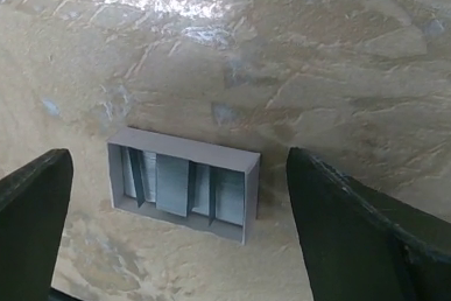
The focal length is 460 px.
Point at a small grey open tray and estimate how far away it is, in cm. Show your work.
Location: (234, 159)
Opposite edges: (108, 169), (257, 199)
Apparent span = sqrt((257 - 108)^2 + (199 - 169)^2) = 152 px
True span ≈ 5.5 cm
Distance from the camera = focal length * true span / apparent span = 460 * 5.5 / 152 = 16.6 cm
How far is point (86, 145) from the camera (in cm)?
18.9
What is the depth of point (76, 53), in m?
0.173
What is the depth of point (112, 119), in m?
0.178
